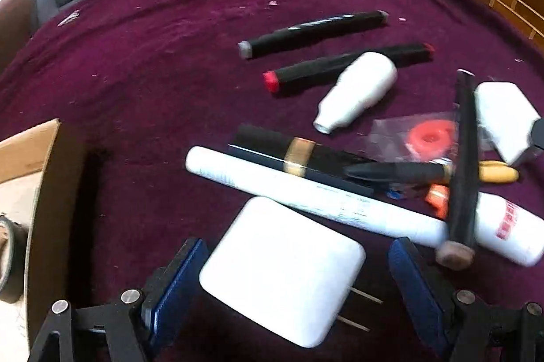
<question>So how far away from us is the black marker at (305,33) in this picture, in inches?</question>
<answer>8.0 in.</answer>
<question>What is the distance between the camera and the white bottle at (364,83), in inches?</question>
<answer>6.1 in.</answer>
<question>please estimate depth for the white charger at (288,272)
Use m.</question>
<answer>0.093 m.</answer>
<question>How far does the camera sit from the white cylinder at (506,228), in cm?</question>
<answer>10.0 cm.</answer>
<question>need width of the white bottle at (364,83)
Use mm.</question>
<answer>25 mm.</answer>
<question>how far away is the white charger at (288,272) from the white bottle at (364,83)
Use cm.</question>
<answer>11.6 cm.</answer>
